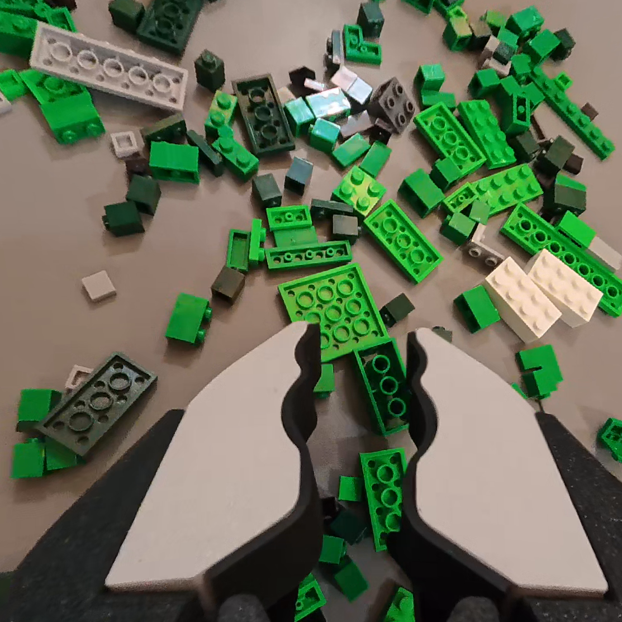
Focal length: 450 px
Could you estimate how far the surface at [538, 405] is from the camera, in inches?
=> 6.7 inches
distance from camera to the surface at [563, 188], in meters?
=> 0.195 meters
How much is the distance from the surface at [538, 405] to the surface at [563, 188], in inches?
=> 3.8 inches
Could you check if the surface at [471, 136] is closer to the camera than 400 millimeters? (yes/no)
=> yes
